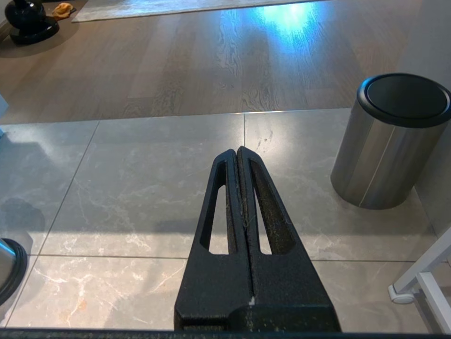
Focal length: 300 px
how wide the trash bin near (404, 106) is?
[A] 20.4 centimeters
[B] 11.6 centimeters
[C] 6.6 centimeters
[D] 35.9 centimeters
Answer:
A
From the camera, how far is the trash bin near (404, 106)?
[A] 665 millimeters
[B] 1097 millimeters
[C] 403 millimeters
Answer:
A
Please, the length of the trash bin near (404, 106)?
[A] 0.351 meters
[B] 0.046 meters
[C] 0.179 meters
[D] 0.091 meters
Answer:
A
